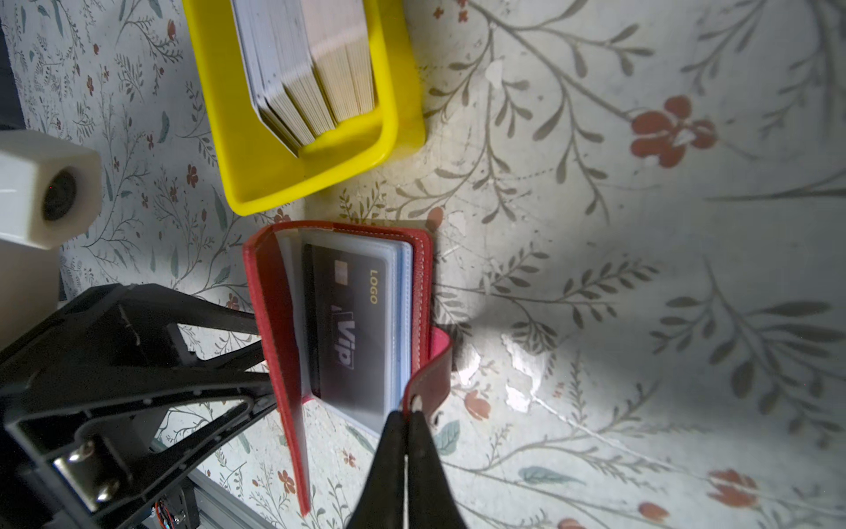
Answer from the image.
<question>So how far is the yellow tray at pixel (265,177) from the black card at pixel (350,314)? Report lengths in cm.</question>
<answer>7.5 centimetres.</answer>
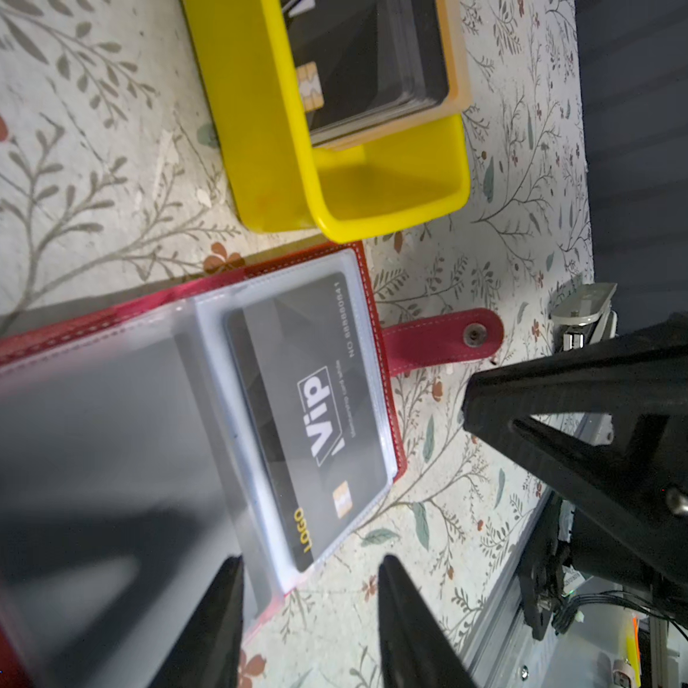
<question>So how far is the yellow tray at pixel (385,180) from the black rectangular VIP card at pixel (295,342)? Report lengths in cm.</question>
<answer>8.4 centimetres.</answer>
